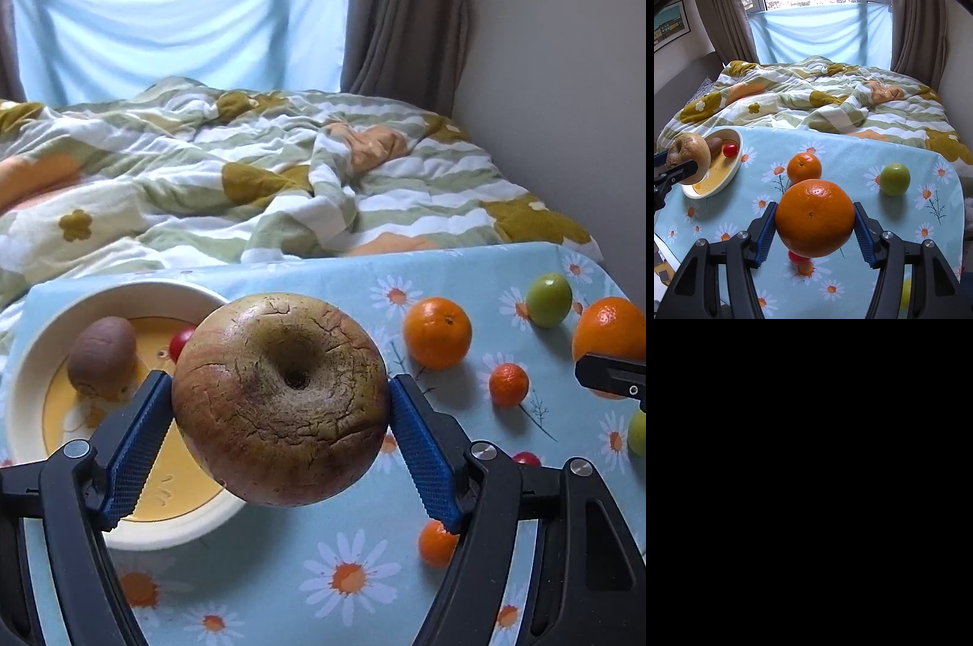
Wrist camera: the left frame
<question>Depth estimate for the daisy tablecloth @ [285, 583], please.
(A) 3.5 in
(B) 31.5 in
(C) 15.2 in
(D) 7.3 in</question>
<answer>(D)</answer>
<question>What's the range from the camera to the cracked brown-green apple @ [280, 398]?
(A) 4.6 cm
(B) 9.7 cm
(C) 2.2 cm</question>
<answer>(B)</answer>
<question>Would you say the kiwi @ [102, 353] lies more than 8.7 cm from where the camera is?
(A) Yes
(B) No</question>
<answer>(A)</answer>
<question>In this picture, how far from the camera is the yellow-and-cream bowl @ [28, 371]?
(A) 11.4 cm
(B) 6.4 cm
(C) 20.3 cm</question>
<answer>(C)</answer>
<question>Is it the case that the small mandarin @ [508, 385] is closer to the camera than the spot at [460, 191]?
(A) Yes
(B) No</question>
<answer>(A)</answer>
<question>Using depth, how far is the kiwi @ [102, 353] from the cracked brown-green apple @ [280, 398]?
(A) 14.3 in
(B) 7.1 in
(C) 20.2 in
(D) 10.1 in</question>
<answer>(B)</answer>
